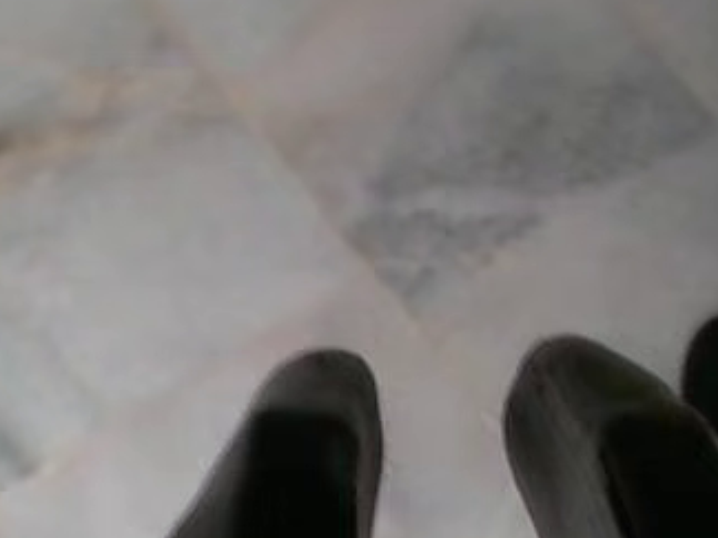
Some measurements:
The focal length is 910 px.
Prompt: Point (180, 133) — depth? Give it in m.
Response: 0.705 metres

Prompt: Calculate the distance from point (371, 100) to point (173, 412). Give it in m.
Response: 0.282 metres

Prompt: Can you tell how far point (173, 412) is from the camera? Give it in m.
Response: 0.697 metres

